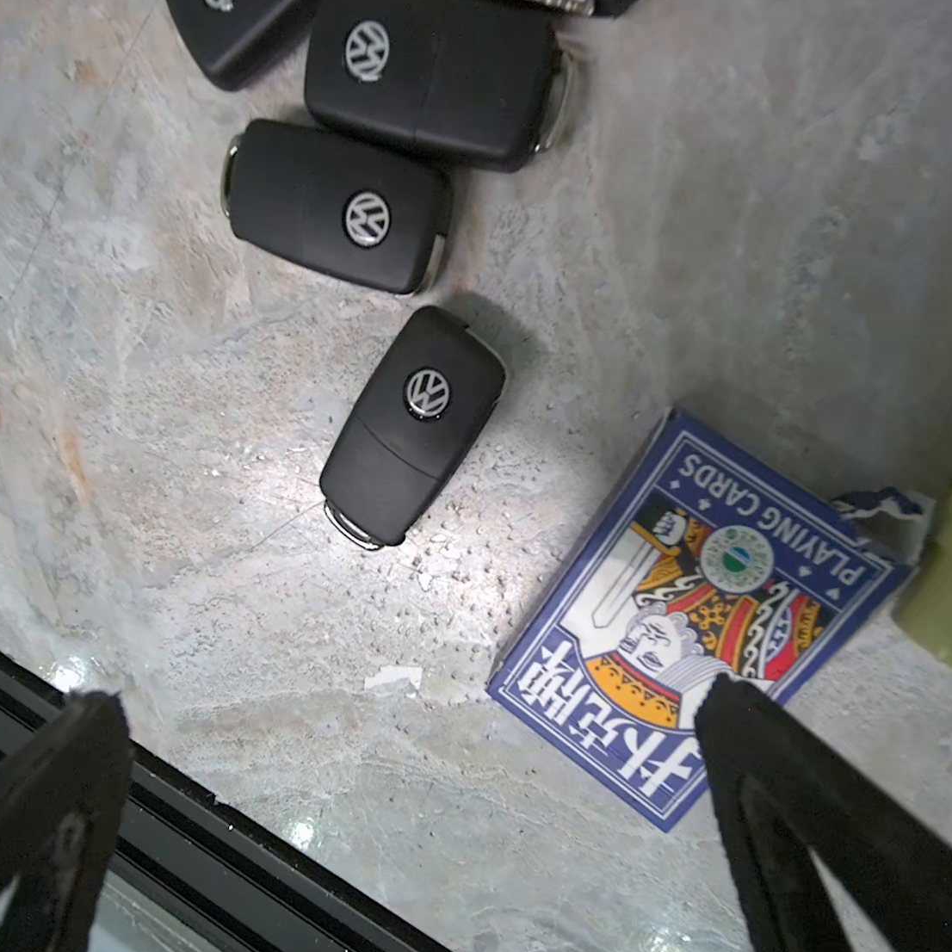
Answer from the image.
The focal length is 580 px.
Lengthwise, the box comes in at around 8.7 centimetres.
Taking depth into account, the box at pixel 716,577 and the black car key at pixel 435,387 are 8.5 centimetres apart.
